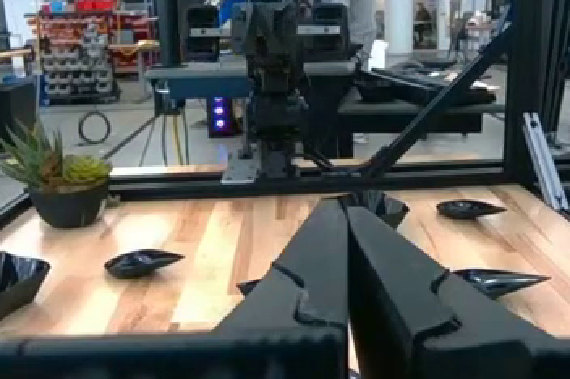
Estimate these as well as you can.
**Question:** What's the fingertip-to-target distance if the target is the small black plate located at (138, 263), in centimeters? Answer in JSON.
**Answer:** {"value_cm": 40.3}

